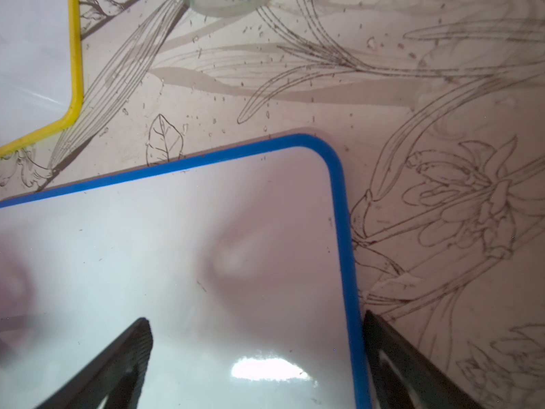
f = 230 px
Along the gripper's pointing direction, the board at column 206, row 244 lies ahead of the fingertips by 4 cm.
Relative to the jaws, the side-to-side position of the board at column 206, row 244 is 3 cm left.
